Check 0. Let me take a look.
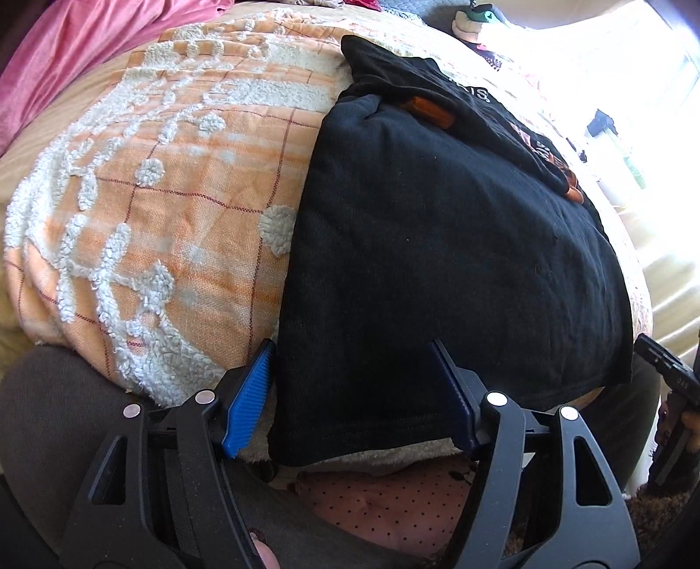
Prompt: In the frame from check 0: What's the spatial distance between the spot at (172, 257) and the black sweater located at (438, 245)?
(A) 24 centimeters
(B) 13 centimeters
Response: B

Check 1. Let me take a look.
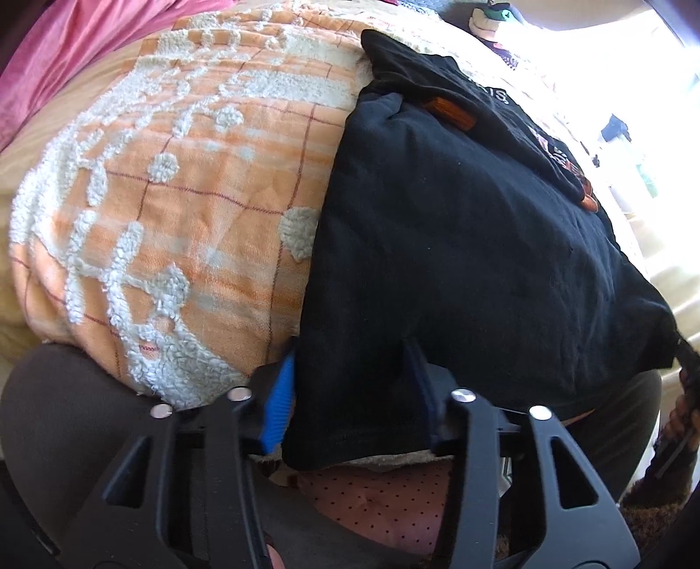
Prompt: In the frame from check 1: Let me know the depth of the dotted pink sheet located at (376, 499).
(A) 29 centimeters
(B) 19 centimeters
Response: A

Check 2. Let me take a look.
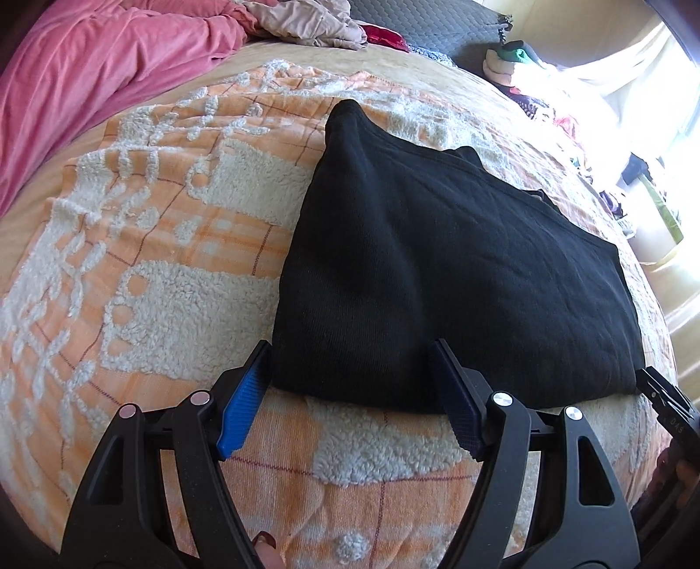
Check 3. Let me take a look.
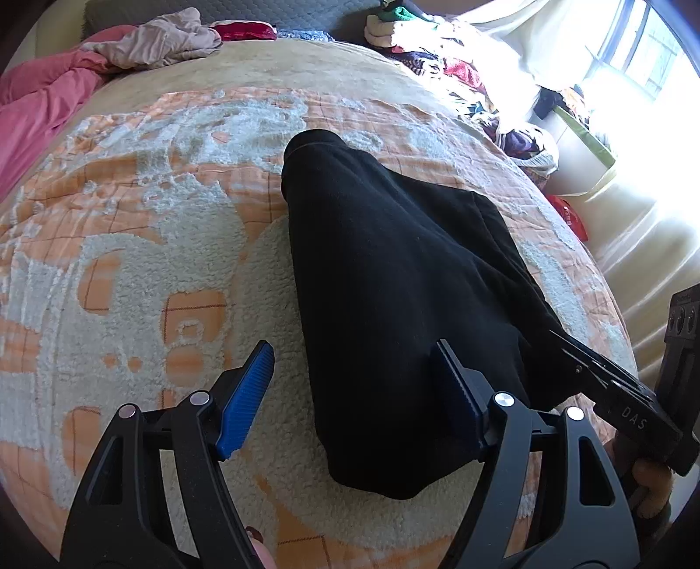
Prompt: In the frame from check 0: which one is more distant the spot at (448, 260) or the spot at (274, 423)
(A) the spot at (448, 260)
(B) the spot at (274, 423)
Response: A

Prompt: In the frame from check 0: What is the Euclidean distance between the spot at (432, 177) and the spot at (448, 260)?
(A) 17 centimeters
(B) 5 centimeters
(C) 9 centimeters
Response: B

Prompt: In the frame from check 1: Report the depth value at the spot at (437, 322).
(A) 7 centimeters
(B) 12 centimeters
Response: B

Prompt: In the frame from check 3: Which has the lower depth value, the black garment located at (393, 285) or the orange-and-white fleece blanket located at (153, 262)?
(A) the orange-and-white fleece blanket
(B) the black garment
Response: B

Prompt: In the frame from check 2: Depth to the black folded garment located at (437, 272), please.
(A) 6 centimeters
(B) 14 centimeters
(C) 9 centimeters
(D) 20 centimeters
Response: B

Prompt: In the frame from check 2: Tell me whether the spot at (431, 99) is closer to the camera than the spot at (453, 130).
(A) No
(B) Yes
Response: A

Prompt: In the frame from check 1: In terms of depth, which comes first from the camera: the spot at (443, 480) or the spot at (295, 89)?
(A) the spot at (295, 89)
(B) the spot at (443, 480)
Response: A

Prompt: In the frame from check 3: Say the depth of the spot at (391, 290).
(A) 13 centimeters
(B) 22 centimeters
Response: A

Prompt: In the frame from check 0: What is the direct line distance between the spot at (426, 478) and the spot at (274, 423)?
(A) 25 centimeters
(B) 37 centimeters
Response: B

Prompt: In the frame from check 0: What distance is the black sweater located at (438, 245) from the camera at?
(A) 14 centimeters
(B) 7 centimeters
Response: A

